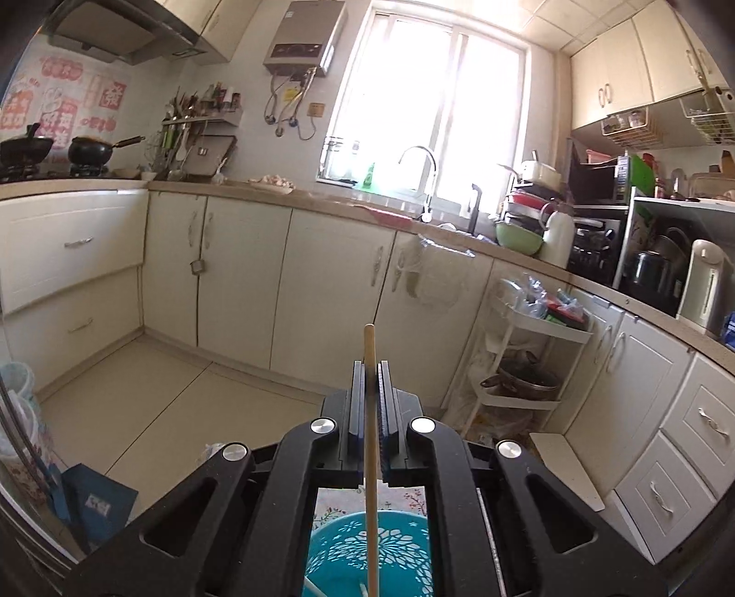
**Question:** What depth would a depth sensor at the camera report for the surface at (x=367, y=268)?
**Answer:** Depth: 0.969 m.

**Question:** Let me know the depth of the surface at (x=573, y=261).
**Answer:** Roughly 1.038 m.

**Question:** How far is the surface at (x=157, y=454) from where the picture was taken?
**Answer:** Roughly 0.602 m.

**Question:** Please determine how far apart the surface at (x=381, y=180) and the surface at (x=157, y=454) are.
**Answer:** approx 1.581 m

